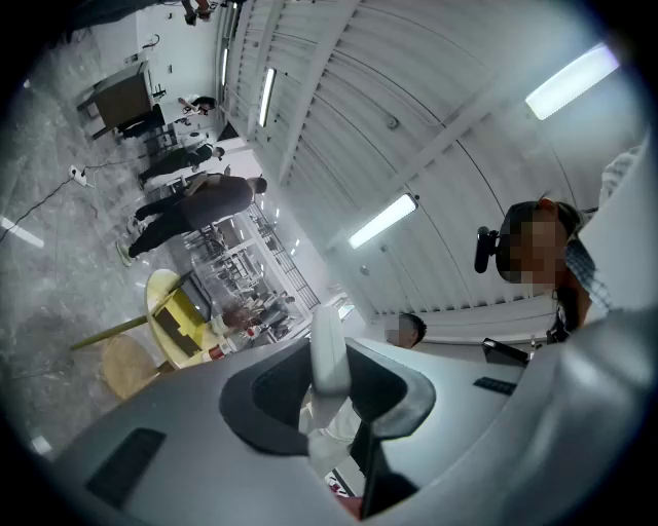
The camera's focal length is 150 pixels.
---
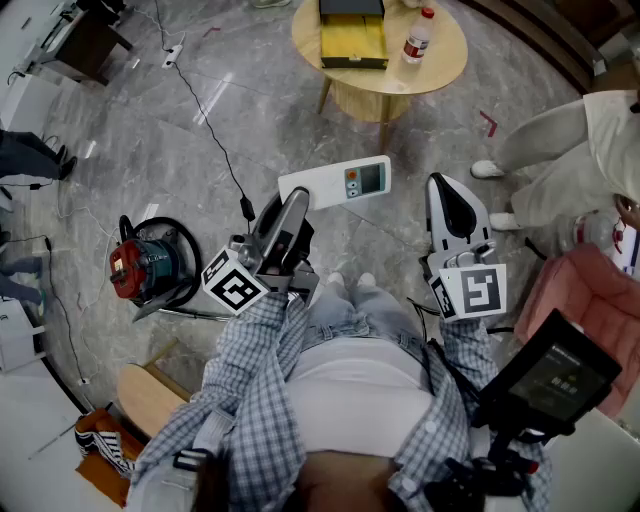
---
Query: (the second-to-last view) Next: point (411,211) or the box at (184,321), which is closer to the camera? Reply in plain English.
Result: Between point (411,211) and the box at (184,321), the lens is nearest to the box at (184,321).
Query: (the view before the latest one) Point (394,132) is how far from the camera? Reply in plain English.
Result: Point (394,132) has a depth from the camera of 1.24 meters.
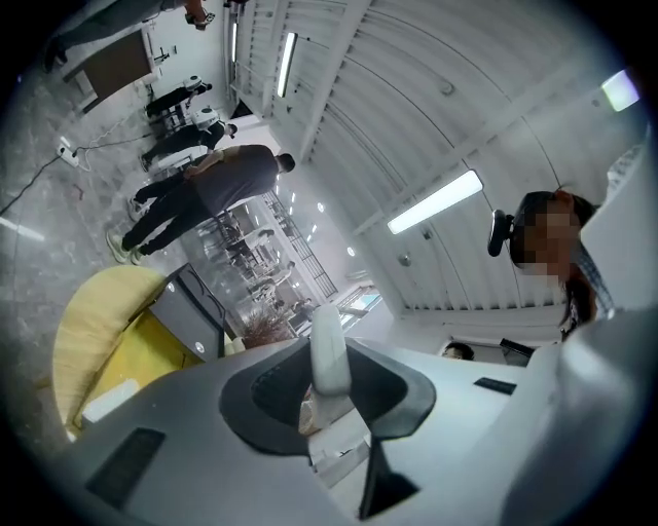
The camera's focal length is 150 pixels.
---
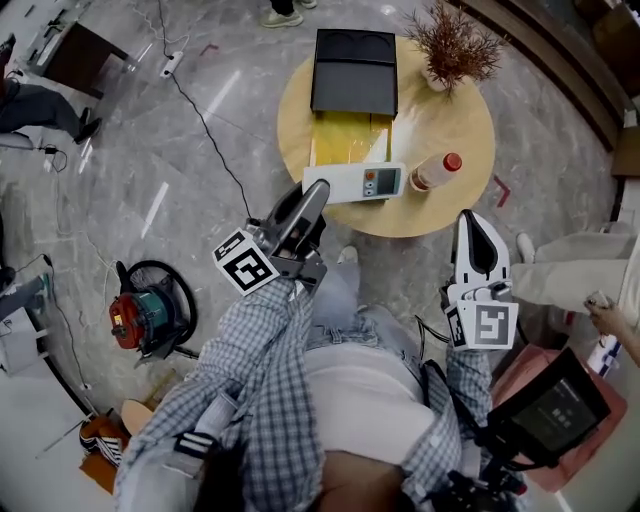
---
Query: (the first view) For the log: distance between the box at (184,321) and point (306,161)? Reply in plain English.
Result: In the real scene, the box at (184,321) and point (306,161) are separated by 2.84 meters, point to point.
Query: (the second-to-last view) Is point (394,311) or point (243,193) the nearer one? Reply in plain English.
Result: Between point (394,311) and point (243,193), the one closer to the camera is point (243,193).
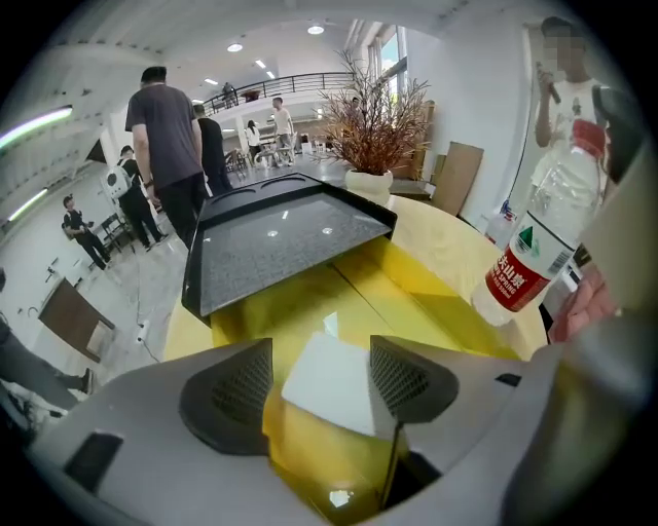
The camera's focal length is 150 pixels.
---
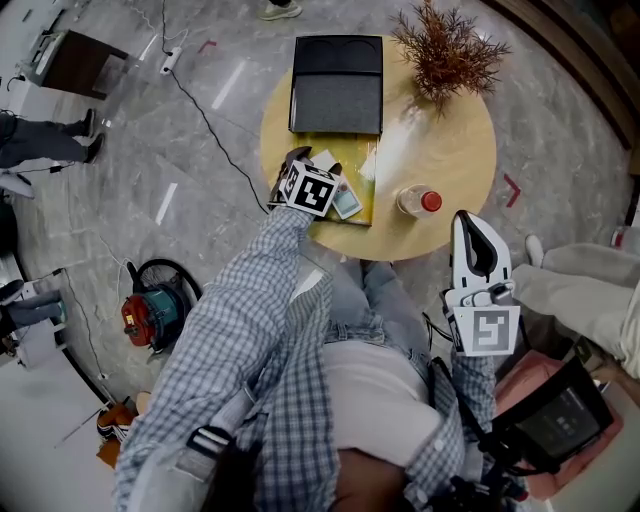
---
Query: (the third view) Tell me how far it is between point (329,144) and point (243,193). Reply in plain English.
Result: The distance separating point (329,144) and point (243,193) is roughly 1.85 meters.
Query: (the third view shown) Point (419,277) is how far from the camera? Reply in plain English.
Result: Measured from the camera, point (419,277) is 2.13 meters away.
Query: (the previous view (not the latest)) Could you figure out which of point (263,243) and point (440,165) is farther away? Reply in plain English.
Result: Of the pair point (263,243) and point (440,165), the one farther out is point (440,165).
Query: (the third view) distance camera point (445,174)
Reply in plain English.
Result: The range from the camera to point (445,174) is 1.16 meters.
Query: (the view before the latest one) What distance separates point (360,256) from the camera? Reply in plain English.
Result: The z-distance from the camera to point (360,256) is 0.21 meters.
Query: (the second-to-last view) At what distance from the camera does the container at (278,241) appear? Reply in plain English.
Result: From where the picture was taken, the container at (278,241) is about 0.15 meters away.
